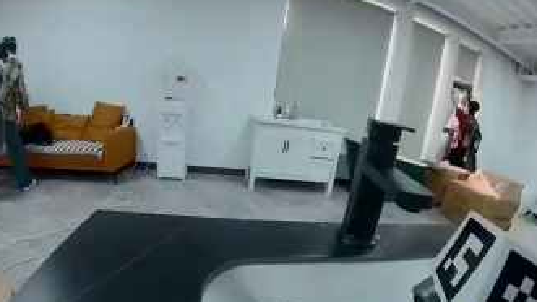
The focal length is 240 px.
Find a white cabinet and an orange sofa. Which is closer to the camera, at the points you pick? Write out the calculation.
White cabinet: at (300, 151), depth ≈ 255.5 cm
Orange sofa: at (73, 137), depth ≈ 220.6 cm
Compare the depths: 220.6 < 255.5
Answer: orange sofa
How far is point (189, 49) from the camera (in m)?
2.398
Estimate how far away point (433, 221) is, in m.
2.379
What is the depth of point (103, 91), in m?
2.354
